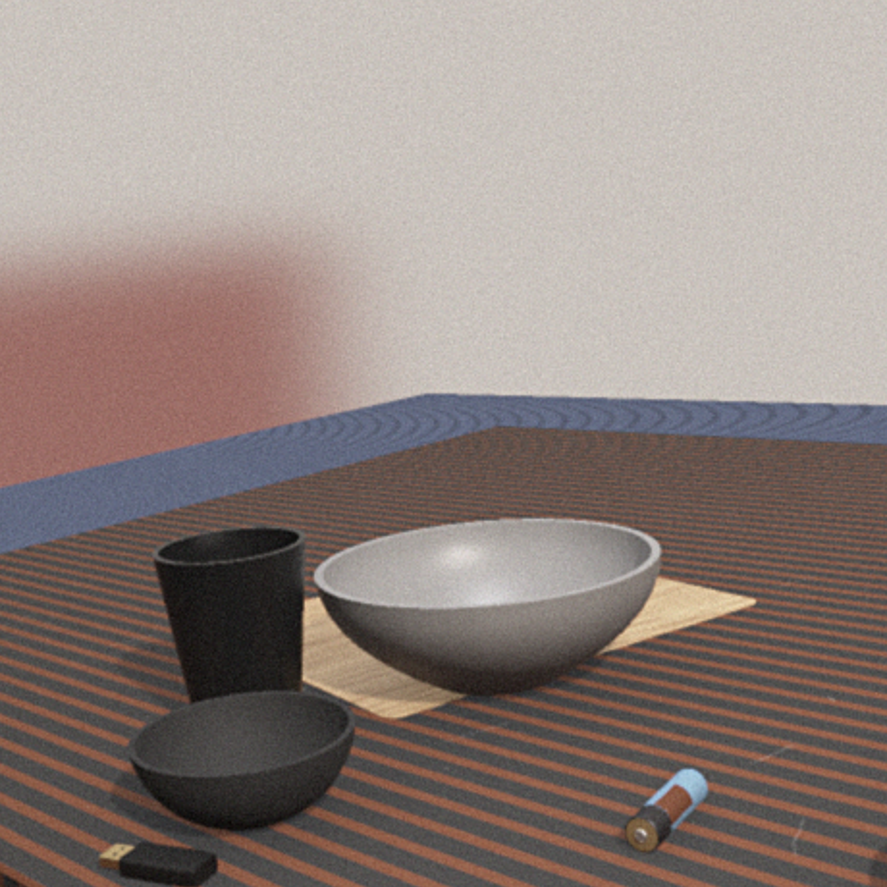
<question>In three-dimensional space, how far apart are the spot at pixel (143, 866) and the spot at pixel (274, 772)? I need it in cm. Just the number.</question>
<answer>6.2</answer>
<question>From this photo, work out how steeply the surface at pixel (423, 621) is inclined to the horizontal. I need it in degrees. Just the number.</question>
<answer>79</answer>
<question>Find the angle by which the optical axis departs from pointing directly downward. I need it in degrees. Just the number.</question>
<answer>81</answer>
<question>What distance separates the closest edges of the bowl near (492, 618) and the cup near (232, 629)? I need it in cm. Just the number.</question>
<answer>0.8</answer>
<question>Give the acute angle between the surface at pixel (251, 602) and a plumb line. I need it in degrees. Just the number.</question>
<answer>7</answer>
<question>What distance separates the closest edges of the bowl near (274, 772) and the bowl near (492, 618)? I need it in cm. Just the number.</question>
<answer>5.4</answer>
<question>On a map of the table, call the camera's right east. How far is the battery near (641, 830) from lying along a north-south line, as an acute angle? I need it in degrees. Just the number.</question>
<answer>32</answer>
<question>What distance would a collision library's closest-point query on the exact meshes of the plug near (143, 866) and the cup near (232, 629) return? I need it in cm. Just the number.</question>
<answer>12.9</answer>
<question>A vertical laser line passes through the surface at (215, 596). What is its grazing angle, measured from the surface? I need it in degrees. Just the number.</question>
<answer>7</answer>
